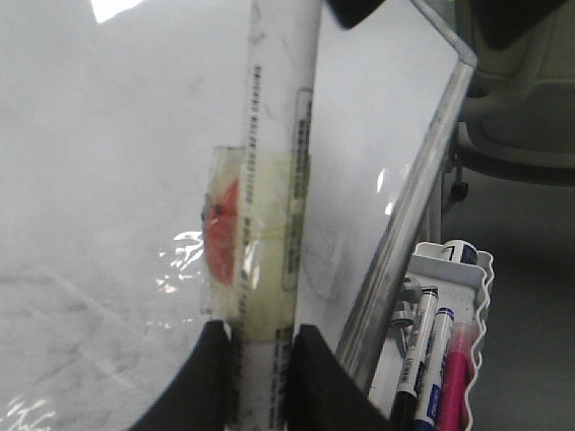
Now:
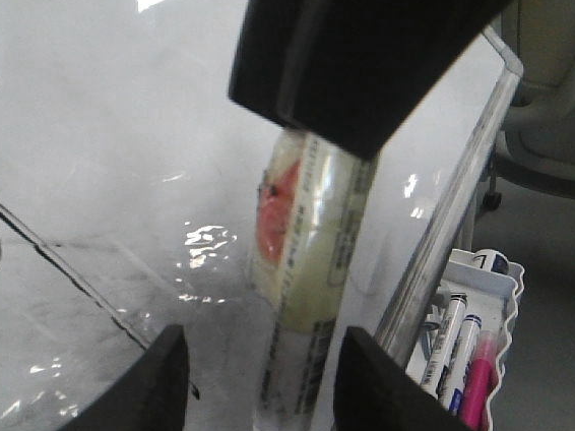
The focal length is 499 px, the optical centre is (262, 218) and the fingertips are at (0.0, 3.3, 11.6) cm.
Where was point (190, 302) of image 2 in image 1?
[136, 329]
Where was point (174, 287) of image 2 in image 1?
[117, 314]
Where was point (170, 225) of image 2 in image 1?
[110, 247]
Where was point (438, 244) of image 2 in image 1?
[399, 241]
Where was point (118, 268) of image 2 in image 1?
[52, 301]
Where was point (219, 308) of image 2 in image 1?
[170, 332]
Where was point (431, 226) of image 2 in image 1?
[392, 223]
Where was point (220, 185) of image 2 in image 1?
[165, 200]
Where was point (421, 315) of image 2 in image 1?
[386, 315]
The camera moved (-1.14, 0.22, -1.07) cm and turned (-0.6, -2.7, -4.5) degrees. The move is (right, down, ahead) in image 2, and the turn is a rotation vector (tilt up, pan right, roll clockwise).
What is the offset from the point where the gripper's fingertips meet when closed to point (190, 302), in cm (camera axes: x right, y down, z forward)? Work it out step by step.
In image 1: (136, 329)
Lens distortion: small
Corrected for the turn = (136, 329) rotated by (0.6, 2.7, 4.5) degrees = (153, 313)
Shift in x = 153 − 190 = -37 px
Pixels from centre = 153 − 262 = -109 px
Depth = (focal length × move right − pixels from centre × move ahead) / shift = (499 × (-1.14) − (-109) × (-1.07)) / (-37) = (-568.86 − 116.63) / (-37) = -685.49 / (-37) = 18.5 cm
Right of the camera = (x − centre x) × depth / focal length = (190 − 262) × 18.5 / 499 = -2.7 cm
Down from the camera = (y − centre y) × depth / focal length = (302 − 218) × 18.5 / 499 = 3.1 cm
From the fingertips = (right, down, depth) − fingertips = (-2.7, 3.1, 18.5) − (0.0, 3.3, 11.6) = (-2.7, -0.2, 6.9) cm
Between the fingers? no
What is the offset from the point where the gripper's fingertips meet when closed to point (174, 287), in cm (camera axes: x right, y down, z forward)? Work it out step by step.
In image 1: (117, 314)
Lens distortion: small
Corrected for the turn = (117, 314) rotated by (0.6, 2.7, 4.5) degrees = (136, 297)
Shift in x = 136 − 174 = -38 px
Pixels from centre = 136 − 262 = -126 px
Depth = (focal length × move right − pixels from centre × move ahead) / shift = (499 × (-1.14) − (-126) × (-1.07)) / (-38) = (-568.86 − 134.82) / (-38) = -703.68 / (-38) = 18.5 cm
Right of the camera = (x − centre x) × depth / focal length = (174 − 262) × 18.5 / 499 = -3.3 cm
Down from the camera = (y − centre y) × depth / focal length = (287 − 218) × 18.5 / 499 = 2.6 cm
From the fingertips = (right, down, depth) − fingertips = (-3.3, 2.6, 18.5) − (0.0, 3.3, 11.6) = (-3.3, -0.7, 6.9) cm
Between the fingers? no
